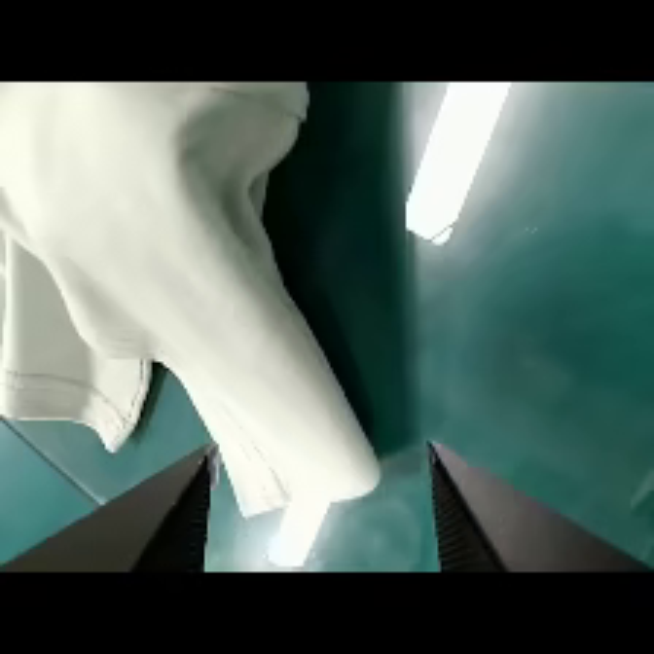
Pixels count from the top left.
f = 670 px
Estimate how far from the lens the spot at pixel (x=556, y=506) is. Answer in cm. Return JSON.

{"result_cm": 16}

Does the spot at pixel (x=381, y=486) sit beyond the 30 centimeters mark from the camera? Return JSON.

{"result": false}

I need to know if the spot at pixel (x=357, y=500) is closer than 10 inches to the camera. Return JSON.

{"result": true}

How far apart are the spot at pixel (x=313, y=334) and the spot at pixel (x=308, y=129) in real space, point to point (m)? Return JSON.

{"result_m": 0.05}

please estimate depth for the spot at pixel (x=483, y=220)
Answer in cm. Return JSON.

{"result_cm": 14}

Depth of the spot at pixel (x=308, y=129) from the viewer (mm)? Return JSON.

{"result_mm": 161}

